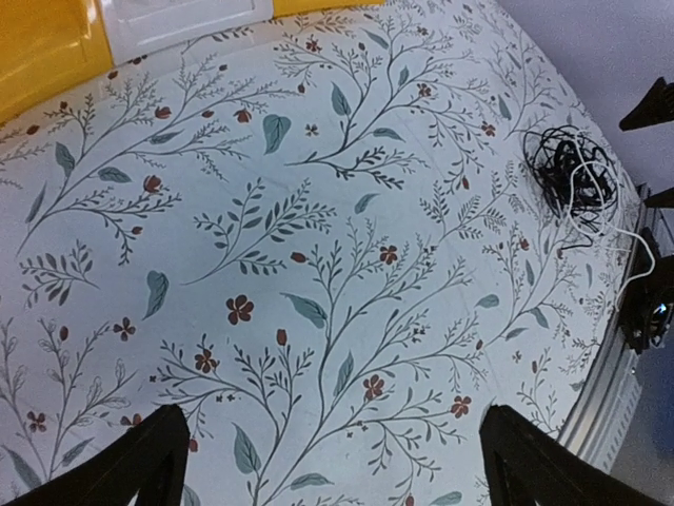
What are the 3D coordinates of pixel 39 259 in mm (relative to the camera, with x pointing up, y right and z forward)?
(-7, -174, 163)

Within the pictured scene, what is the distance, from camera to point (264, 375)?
0.195m

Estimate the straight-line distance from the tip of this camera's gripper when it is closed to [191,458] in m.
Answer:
0.128

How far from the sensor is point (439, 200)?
0.878ft

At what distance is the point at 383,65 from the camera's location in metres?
0.288

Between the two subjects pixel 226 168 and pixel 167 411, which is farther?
pixel 226 168

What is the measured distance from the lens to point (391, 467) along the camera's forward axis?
20.4 centimetres

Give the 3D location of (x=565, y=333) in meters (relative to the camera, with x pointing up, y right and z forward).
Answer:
(-0.081, 0.220, 0.287)

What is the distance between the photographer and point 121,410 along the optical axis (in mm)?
162

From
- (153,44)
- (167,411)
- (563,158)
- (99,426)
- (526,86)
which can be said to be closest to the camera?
(167,411)

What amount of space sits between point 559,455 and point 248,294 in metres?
0.176

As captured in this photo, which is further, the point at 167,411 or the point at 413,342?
the point at 413,342

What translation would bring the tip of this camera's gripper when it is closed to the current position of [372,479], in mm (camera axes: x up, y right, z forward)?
(-97, 24, 104)

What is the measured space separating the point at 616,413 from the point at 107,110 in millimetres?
563

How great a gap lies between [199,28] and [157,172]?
0.104m

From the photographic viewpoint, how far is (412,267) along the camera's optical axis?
245 mm

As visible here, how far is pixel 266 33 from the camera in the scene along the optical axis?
256mm

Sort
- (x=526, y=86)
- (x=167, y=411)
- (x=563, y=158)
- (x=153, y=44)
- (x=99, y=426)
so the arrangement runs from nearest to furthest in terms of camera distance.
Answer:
(x=167, y=411) < (x=99, y=426) < (x=153, y=44) < (x=563, y=158) < (x=526, y=86)

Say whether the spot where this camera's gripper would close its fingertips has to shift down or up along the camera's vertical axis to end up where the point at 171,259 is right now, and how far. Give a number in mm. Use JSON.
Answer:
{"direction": "up", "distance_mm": 45}

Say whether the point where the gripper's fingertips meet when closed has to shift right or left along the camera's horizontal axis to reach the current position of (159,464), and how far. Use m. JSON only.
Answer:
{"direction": "left", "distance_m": 0.049}

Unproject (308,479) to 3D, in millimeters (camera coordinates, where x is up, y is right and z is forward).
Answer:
(-139, -15, 186)

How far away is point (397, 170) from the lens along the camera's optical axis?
26.1cm

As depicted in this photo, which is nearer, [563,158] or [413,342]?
[413,342]

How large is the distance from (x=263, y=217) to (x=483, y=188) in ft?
0.623

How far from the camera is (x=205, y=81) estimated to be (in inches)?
8.94

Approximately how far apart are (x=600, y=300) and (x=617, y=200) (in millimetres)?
173

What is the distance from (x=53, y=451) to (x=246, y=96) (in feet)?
0.864
